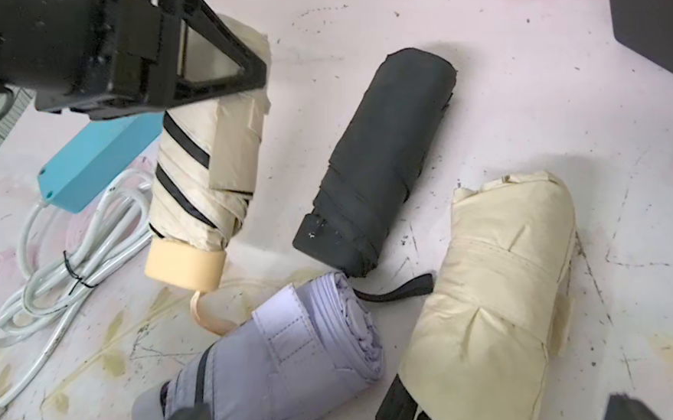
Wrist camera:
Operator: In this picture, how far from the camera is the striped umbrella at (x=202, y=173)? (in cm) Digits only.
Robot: 32.4
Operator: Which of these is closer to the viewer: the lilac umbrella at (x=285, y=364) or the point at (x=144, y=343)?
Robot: lilac umbrella at (x=285, y=364)
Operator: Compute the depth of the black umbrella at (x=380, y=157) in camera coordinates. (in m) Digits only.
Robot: 0.338
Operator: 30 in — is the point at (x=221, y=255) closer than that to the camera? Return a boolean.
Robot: True
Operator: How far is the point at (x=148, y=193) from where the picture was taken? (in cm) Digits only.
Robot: 46.8
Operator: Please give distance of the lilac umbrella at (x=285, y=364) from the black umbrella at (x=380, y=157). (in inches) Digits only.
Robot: 5.1
